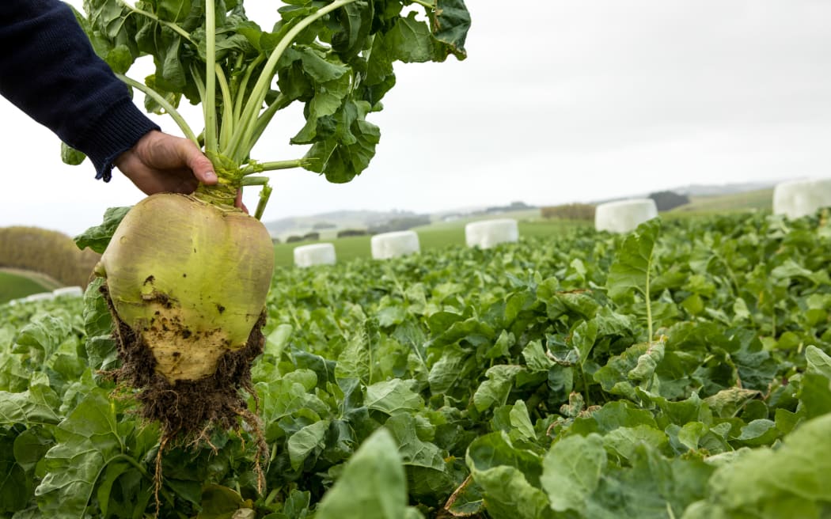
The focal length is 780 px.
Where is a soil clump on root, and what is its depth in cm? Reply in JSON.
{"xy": [190, 397], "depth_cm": 71.7}
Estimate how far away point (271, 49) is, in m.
0.80
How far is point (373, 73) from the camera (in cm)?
89.2
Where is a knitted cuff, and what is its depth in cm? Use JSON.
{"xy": [114, 136], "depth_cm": 79.6}
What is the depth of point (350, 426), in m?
0.71
